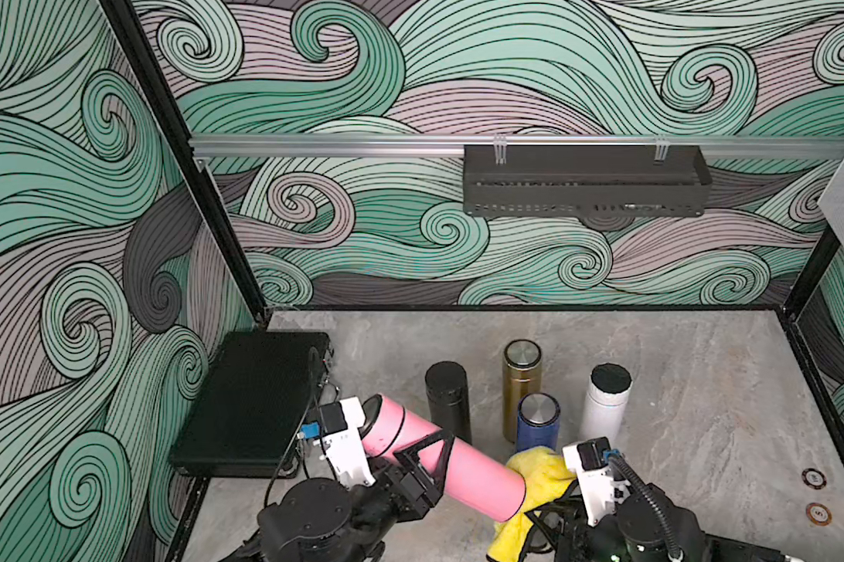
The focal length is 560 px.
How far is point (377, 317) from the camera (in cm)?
122.5
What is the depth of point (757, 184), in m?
1.05
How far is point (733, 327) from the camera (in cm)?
121.0
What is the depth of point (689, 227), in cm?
113.1
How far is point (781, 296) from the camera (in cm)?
126.3
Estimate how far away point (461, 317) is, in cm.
122.6
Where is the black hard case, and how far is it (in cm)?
(236, 371), 105.3 cm
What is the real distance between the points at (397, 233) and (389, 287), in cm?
13.7
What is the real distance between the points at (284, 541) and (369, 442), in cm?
15.4
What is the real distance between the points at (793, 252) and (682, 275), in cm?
22.5
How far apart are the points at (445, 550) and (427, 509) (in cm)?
37.6
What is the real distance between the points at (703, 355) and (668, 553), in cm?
72.6
